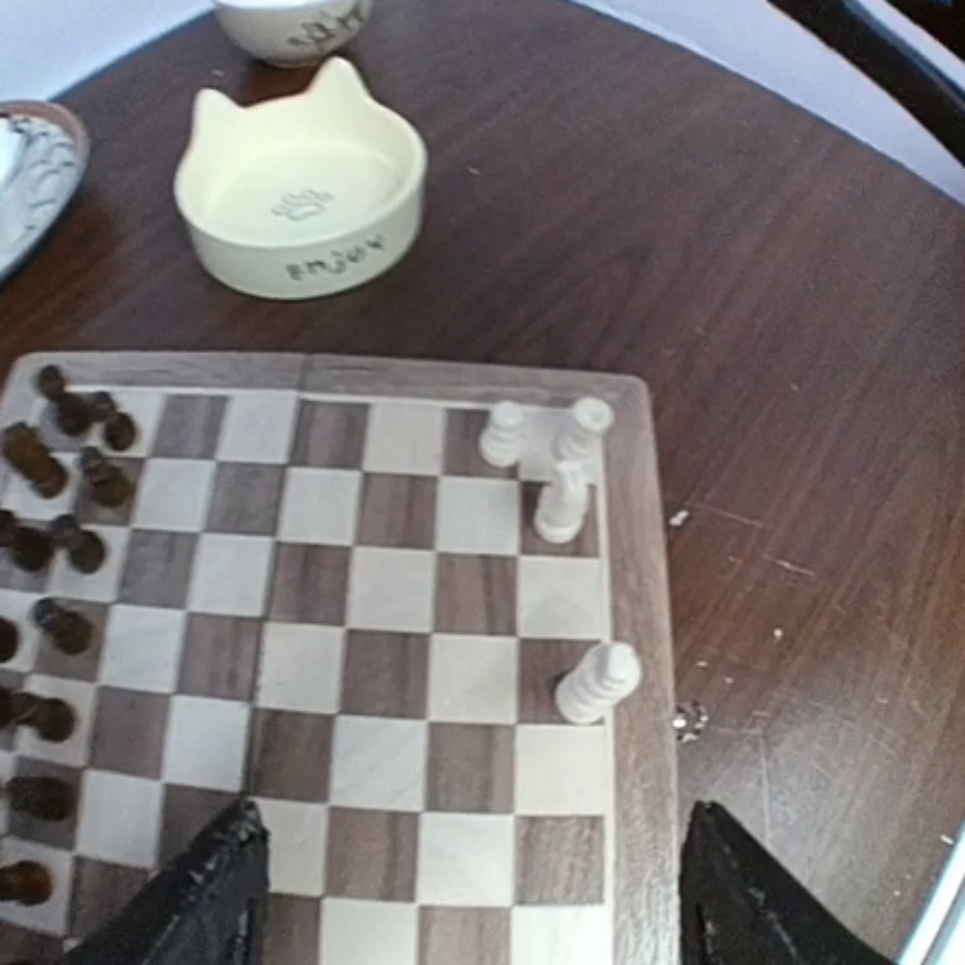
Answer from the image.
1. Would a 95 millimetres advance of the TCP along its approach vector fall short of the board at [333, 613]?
yes
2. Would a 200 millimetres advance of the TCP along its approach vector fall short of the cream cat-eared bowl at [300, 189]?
yes
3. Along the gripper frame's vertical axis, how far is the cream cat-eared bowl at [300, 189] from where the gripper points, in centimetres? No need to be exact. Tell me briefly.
The gripper should go 7 centimetres up.
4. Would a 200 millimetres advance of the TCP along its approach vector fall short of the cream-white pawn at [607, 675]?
no
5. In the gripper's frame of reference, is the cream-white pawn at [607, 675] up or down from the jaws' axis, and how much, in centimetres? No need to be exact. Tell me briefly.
Move the gripper 5 centimetres down.
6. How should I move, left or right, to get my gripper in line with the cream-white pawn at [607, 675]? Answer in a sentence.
Aligning the TCP with the cream-white pawn at [607, 675] requires a shift to the right.
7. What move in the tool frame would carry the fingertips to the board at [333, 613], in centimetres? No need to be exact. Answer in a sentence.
The gripper should go 5 centimetres to the left, 6 centimetres down and 14 centimetres forward.
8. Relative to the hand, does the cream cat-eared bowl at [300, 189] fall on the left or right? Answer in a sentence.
In the photo, the cream cat-eared bowl at [300, 189] is found to the left of the gripper.
